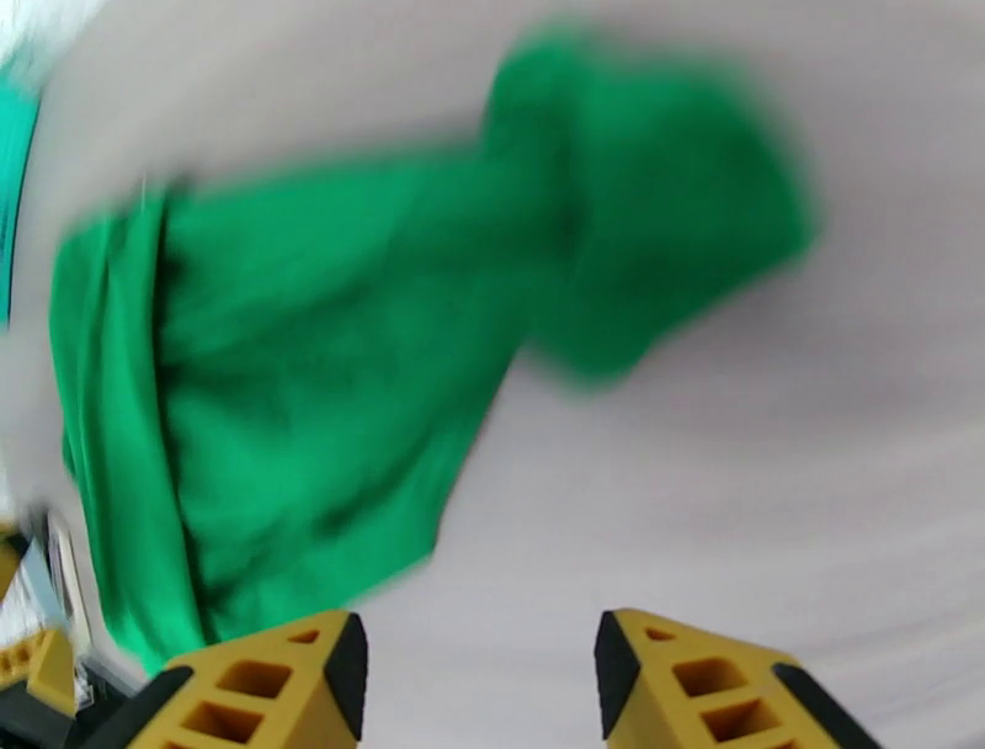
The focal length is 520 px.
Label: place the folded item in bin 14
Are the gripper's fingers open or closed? Open
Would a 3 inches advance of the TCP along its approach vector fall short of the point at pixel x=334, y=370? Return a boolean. True
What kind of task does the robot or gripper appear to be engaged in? Handling or folding cloth
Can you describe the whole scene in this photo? A piece of green fabric lies crumpled on a pale, greyish-white surface, and much of the view is blurry. Two yellow gripper fingers with black tips reach in from the bottom edge. Parts of other objects, including something turquoise, show along the left side.
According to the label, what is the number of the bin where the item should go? Bin 14
